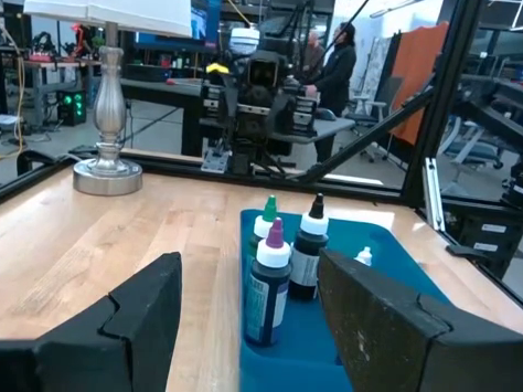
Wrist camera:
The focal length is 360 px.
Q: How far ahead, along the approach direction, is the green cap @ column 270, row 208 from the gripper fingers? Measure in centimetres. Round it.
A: Estimated 23 centimetres.
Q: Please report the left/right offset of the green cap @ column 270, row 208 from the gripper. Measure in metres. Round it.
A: That's 0.04 metres to the right.
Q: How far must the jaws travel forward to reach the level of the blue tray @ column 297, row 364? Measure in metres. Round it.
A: Around 0.09 metres forward.
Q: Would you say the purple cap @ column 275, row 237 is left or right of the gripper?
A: The purple cap @ column 275, row 237? right.
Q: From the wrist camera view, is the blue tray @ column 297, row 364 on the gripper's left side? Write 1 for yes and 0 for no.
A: 0
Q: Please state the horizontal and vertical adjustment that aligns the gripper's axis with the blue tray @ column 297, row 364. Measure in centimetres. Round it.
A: To center the blue tray @ column 297, row 364 on the tool axis, the gripper moves 4 centimetres to the right and 13 centimetres down.
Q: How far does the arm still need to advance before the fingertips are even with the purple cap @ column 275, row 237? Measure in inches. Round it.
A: The purple cap @ column 275, row 237 is 7 inches ahead.
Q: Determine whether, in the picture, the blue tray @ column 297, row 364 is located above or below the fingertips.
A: In the picture, the blue tray @ column 297, row 364 is below the fingertips.
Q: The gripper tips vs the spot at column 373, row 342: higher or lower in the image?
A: The gripper tips are higher in the image.
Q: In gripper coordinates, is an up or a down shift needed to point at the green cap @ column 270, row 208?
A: For pointing at the green cap @ column 270, row 208, the required vertical shift in the gripper's own frame is down.
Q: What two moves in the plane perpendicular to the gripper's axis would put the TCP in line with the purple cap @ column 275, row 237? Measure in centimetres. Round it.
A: Go 4 centimetres to the right and 8 centimetres down.
